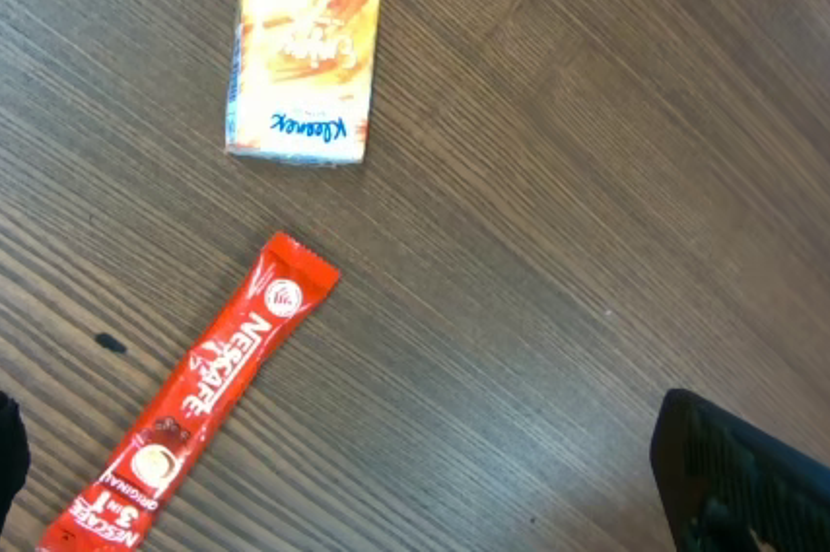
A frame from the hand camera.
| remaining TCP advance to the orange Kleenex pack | 17.3 centimetres. |
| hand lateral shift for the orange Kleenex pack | Left 1.2 centimetres. |
